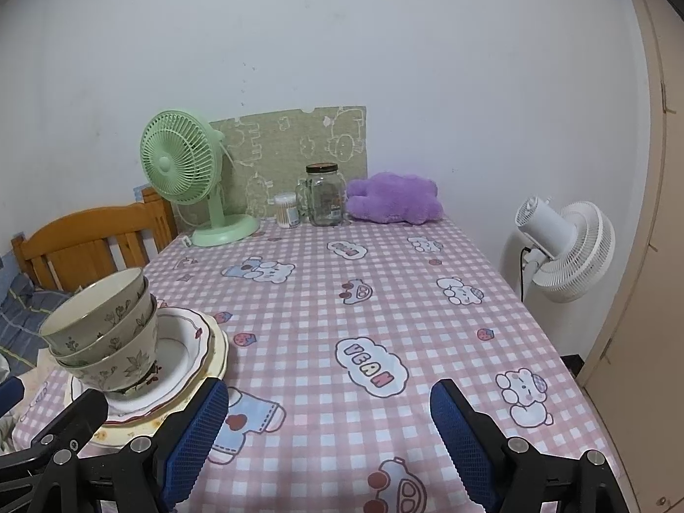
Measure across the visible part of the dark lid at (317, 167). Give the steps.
Real size ≈ 7.1 cm
Endpoints: (305, 169), (338, 166)
Size in pixels = √((338 - 305)² + (169 - 166)²) = 33 px
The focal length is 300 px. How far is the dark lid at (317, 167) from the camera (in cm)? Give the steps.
Depth = focal length × real size / size in pixels = 300 × 7.1 / 33 = 64.5 cm
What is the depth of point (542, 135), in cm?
59.3
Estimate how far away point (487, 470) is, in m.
0.06
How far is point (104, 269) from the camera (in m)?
0.85
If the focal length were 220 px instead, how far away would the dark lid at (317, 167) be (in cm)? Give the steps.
Depth = focal length × real size / size in pixels = 220 × 7.1 / 33 = 47.3 cm
